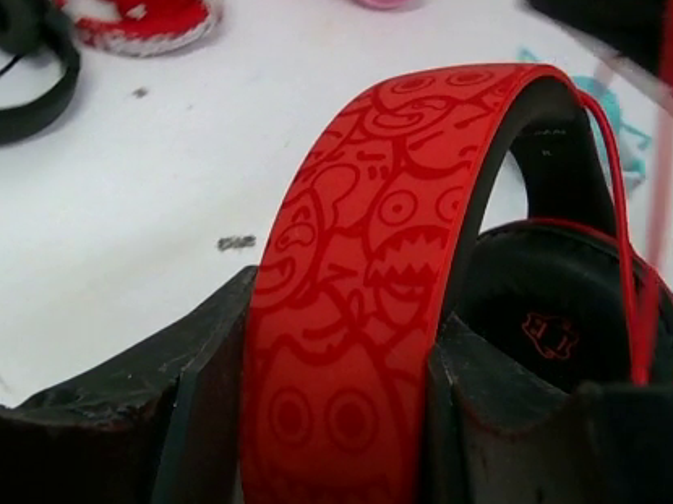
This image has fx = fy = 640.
Question: How much distance separates the camera from pixel (617,501)?
Answer: I'd say 33 mm.

Question: Check whether the distance from the camera to pixel (318,342) exceeds 80 mm. (yes/no)
Answer: yes

Question: Of pixel (169,2) and pixel (516,378), which is a longer way from the camera?
Answer: I'd go with pixel (169,2).

Question: Given pixel (385,373) and pixel (143,242), return the one closer to the camera.
Answer: Pixel (385,373), by the look of it.

Question: I'd like the distance from the camera to pixel (662,59).
Answer: Depth: 211 mm.

Question: Can you estimate how far pixel (617,501) is from pixel (516,378)?
Answer: Looks like 52 mm.

